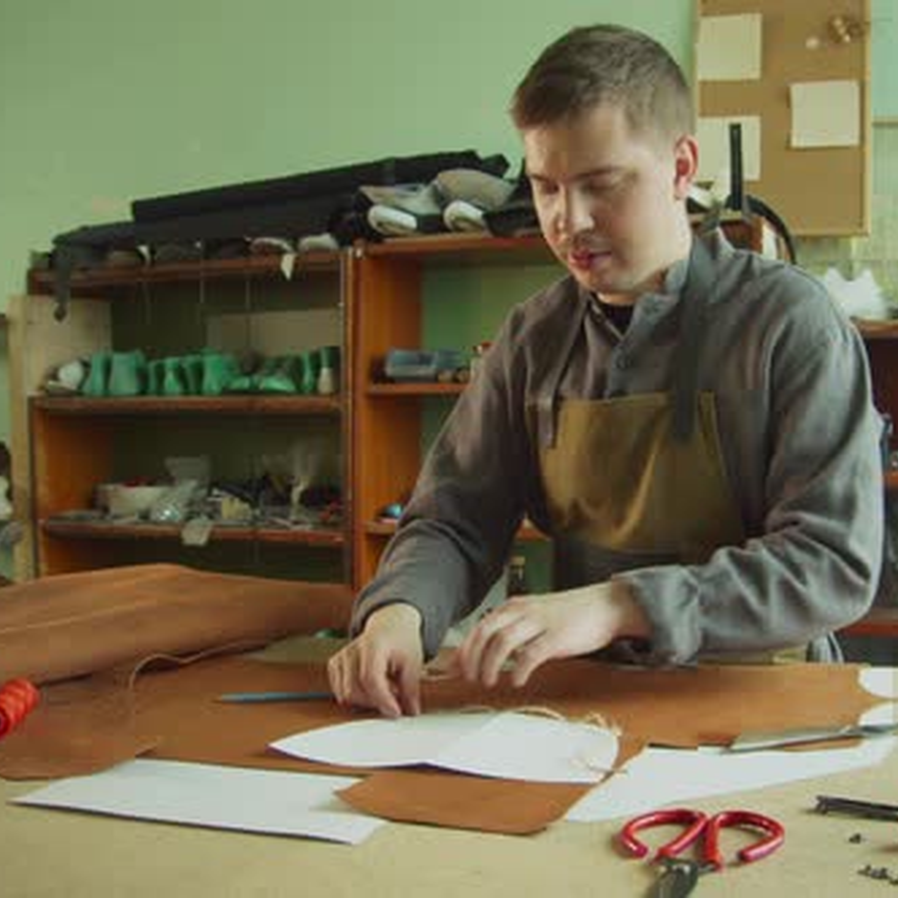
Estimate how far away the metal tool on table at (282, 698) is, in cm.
112.5
